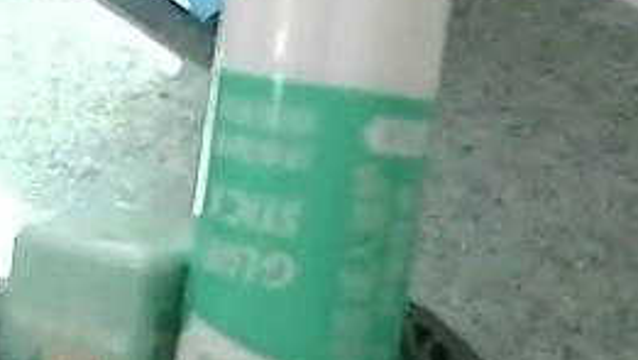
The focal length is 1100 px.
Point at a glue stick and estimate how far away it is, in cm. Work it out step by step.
Pixel: (333, 13)
Edge pixels: (186, 289), (401, 319)
Size in the image = sqrt((401 - 186)**2 + (319 - 289)**2) = 217 px
Actual size ~ 2.0 cm
Distance from the camera = focal length * actual size / size in the image = 1100 * 2.0 / 217 = 10.1 cm
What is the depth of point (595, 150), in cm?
44.6
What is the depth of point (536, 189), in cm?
43.0
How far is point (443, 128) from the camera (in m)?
0.460
